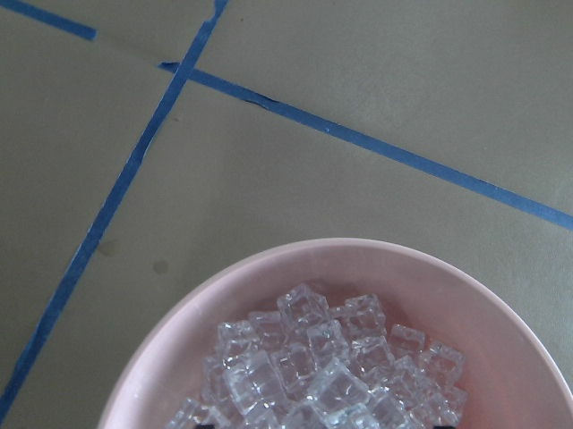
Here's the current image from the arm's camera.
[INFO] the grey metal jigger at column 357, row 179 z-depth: no grey metal jigger in this image
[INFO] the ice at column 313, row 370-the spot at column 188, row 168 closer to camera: the ice at column 313, row 370
